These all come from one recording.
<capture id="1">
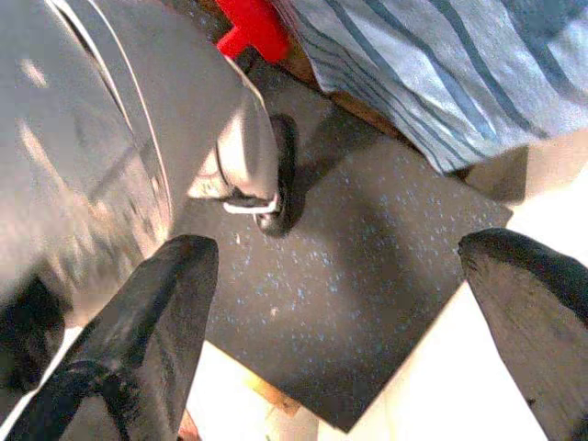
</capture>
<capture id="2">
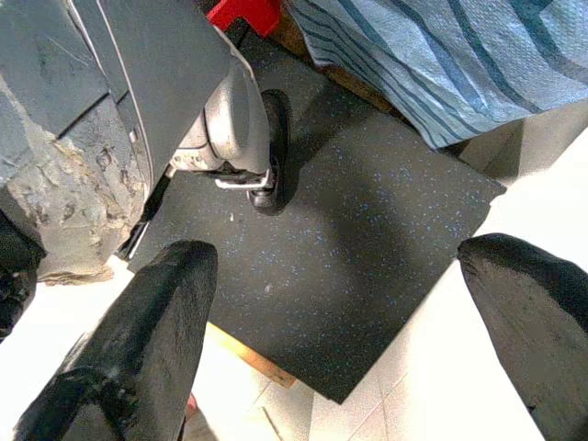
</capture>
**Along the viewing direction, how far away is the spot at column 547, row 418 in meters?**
0.071 metres.

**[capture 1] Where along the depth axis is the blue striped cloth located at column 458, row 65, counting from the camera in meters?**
0.287 metres.

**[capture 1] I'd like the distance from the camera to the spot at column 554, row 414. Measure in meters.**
0.069 metres.

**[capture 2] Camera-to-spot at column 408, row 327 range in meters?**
0.631 metres.

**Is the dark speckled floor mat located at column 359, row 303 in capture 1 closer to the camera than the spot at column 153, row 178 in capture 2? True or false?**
False.

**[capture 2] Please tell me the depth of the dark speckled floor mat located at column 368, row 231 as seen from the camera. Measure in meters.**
0.621 metres.

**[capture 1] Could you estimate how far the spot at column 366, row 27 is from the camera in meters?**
0.300 metres.

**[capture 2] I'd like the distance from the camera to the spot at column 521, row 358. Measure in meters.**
0.078 metres.

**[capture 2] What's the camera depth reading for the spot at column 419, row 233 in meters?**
0.610 metres.

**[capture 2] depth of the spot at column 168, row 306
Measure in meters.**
0.066 metres.

